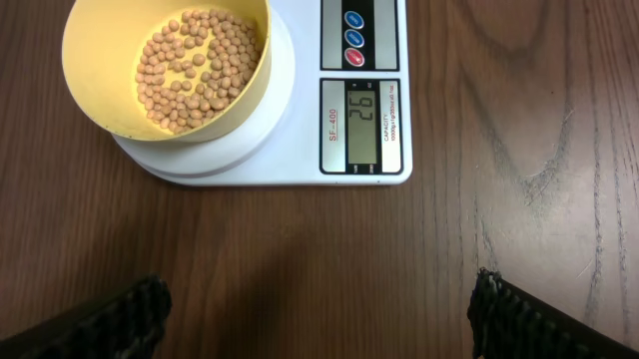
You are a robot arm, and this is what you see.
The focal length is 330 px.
Prompt: What planar nudge makes the fingers point straight at the pale yellow bowl at (112,25) in centimetres?
Response: left: 13.0 centimeters; up: 7.1 centimeters

Prompt: For the TCP to reach the scale at (322,135), what translation is needed in the TCP frame in centimetres?
Response: right: 0.1 centimeters; up: 0.3 centimeters; forward: 13.9 centimeters

Prompt: What's the forward offset of the pale yellow bowl at (112,25) from the fingertips along the tool axis in centimetres?
Response: 15.0 centimeters

